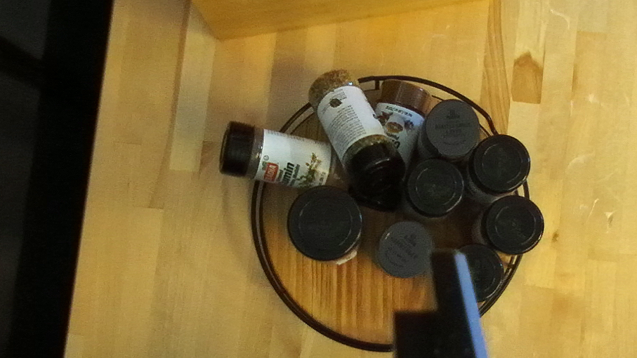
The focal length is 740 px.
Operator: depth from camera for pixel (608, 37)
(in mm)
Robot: 686 millimeters
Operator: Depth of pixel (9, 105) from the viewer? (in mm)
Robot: 848 millimeters
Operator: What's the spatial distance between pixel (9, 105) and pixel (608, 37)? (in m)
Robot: 0.637 meters
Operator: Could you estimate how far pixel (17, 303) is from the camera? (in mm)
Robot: 879 millimeters
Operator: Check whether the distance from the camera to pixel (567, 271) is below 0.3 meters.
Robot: no
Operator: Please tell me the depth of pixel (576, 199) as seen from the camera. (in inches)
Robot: 26.3 inches
